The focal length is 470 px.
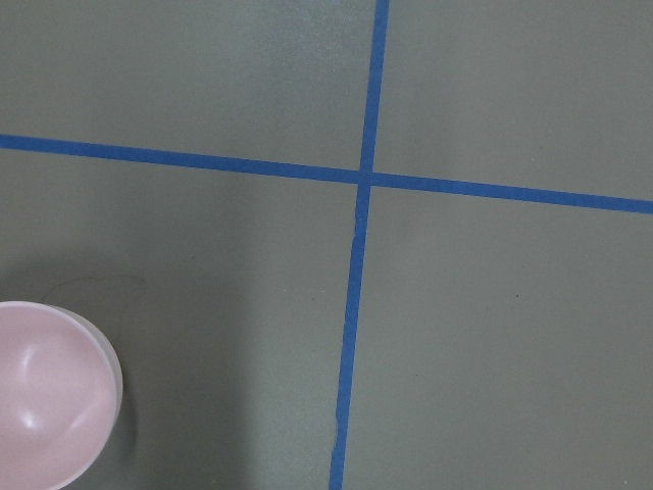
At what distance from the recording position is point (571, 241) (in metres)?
0.361

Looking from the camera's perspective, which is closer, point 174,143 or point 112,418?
point 112,418

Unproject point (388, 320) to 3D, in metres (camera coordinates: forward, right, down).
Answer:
(0.354, 0.046, 0.058)

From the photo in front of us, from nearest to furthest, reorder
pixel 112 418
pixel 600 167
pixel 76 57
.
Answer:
pixel 112 418, pixel 76 57, pixel 600 167

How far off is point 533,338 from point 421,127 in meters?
0.182

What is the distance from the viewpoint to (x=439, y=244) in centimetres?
35.5

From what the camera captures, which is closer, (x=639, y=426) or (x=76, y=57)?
(x=76, y=57)

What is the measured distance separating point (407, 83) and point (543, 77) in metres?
0.105

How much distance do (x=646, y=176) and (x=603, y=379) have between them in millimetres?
161

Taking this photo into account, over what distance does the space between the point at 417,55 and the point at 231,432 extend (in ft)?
1.027

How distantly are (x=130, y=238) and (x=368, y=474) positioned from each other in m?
0.249

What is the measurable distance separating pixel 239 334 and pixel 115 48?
0.226 meters

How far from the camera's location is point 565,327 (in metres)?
0.362

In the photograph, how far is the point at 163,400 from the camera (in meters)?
0.345

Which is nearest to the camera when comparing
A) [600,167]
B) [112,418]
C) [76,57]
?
[112,418]

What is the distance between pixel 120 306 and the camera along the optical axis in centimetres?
34.3

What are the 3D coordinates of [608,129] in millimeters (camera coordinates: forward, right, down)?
(362, 217, -88)

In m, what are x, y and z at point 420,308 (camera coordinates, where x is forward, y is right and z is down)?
(0.355, 0.071, 0.049)

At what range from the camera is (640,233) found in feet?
1.196

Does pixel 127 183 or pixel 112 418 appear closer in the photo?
pixel 112 418

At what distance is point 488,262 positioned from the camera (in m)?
0.358

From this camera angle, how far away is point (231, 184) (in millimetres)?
346

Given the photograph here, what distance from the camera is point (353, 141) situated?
0.351m
